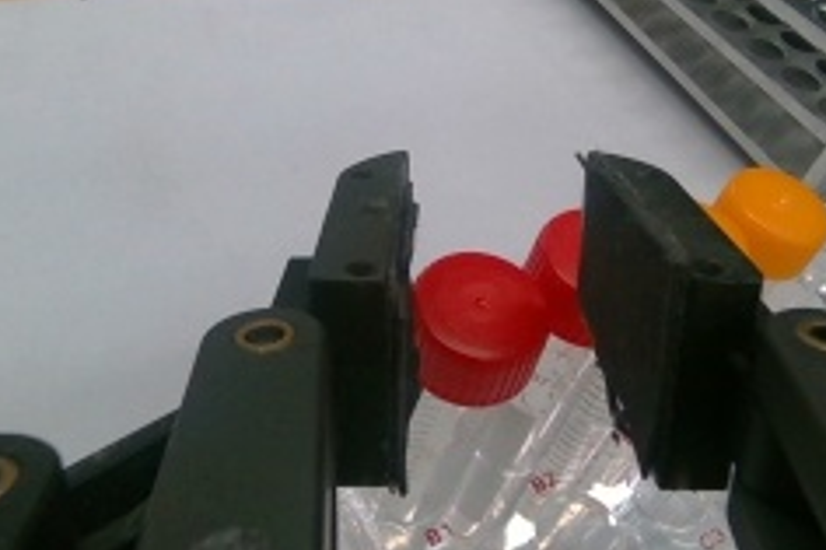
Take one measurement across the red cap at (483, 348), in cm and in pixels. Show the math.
Actual size ~ 1.9 cm
Edges: (476, 252), (488, 405)
Apparent size = sqrt((488 - 476)**2 + (405 - 252)**2) = 153 px
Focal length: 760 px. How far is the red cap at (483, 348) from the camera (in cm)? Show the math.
Depth = focal length * actual size / apparent size = 760 * 1.9 / 153 = 9.4 cm
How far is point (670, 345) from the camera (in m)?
0.077
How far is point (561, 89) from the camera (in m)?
0.374
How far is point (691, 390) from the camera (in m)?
0.078
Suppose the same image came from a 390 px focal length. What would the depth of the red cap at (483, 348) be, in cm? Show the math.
Depth = focal length * actual size / apparent size = 390 * 1.9 / 153 = 4.8 cm
